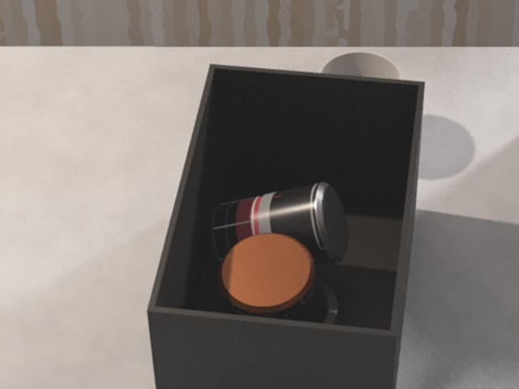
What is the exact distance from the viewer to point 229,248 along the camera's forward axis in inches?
56.17

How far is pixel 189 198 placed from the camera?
138.0cm

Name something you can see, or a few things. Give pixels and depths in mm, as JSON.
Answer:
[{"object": "can", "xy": [287, 217], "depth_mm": 1407}]

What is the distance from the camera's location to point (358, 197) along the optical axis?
5.093 ft

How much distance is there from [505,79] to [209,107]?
0.396 m

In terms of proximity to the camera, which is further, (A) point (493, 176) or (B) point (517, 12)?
(B) point (517, 12)

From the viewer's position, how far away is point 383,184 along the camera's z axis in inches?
60.39

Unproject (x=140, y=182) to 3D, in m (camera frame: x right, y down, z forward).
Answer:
(-0.121, -0.012, 1.593)

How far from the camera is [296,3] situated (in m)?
2.067

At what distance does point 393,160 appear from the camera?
4.950ft

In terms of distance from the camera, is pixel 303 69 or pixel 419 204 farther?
pixel 303 69

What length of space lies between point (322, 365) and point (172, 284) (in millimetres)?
152

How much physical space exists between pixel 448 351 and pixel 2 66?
60.6cm

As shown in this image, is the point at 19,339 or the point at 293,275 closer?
the point at 293,275

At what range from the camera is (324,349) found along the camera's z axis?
1.258 m

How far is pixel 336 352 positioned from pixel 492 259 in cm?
30.7

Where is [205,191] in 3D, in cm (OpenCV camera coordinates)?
(-5.1, -0.3, 147.0)

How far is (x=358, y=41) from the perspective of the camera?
2.112m
